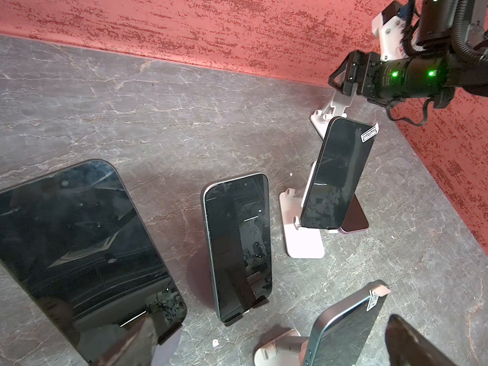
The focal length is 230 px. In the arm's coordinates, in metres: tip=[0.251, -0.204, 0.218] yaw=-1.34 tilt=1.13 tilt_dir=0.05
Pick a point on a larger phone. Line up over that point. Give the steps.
Larger phone: pixel (75, 249)
Where the gripper would land: (201, 358)
Offset right in the picture ≈ -0.105 m
Offset up in the picture ≈ 0.046 m
Picture right, in the arm's axes = (cos(yaw), sin(yaw)) = (cos(-1.34), sin(-1.34)) = (0.229, -0.973)
Picture up, in the arm's axes = (-sin(yaw), cos(yaw)) = (0.973, 0.229)
Move = offset right × picture right + offset up × picture up = -0.105 × (0.229, -0.973) + 0.046 × (0.973, 0.229) = (0.021, 0.113) m
Goal = tip + move = (0.251, -0.204) + (0.021, 0.113) = (0.272, -0.091) m
Distance to move = √(0.021² + 0.113²) = 0.115 m
Lined up already (within 0.02 m)? 0.115 ≥ 0.02, so no
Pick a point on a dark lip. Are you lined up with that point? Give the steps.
Dark lip: pixel (259, 302)
Where the gripper would land: (201, 358)
Offset right in the picture ≈ 0.053 m
Offset up in the picture ≈ 0.050 m
Picture right, in the arm's axes = (cos(yaw), sin(yaw)) = (cos(-1.34), sin(-1.34)) = (0.229, -0.973)
Picture up, in the arm's axes = (-sin(yaw), cos(yaw)) = (0.973, 0.229)
Move = offset right × picture right + offset up × picture up = 0.053 × (0.229, -0.973) + 0.050 × (0.973, 0.229) = (0.061, -0.040) m
Goal = tip + move = (0.251, -0.204) + (0.061, -0.040) = (0.312, -0.244) m
Distance to move = √(0.061² + (-0.040)²) = 0.073 m
Lined up (within 0.02 m)? 0.073 ≥ 0.02, so no
